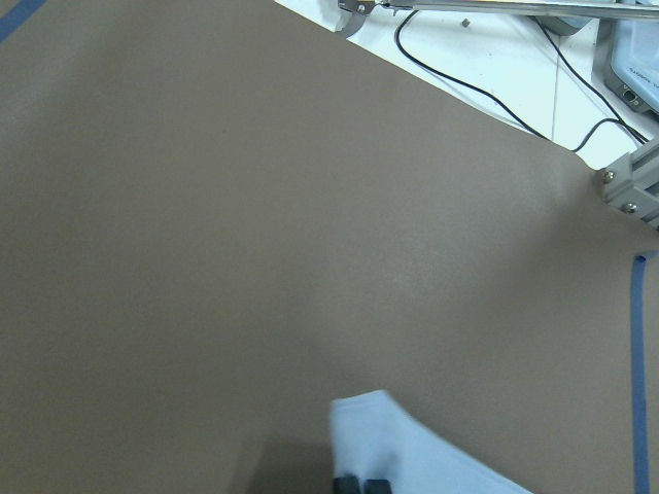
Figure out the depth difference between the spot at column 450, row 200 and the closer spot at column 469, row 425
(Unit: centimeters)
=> 6.0 centimeters
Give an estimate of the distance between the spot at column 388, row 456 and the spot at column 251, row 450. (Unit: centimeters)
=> 6.0 centimeters
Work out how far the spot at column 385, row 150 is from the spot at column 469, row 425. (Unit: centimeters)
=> 16.1 centimeters
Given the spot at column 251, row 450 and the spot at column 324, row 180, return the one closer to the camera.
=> The spot at column 251, row 450
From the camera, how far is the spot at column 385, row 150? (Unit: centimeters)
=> 29.2 centimeters
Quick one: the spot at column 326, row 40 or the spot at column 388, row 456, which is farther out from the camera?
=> The spot at column 326, row 40
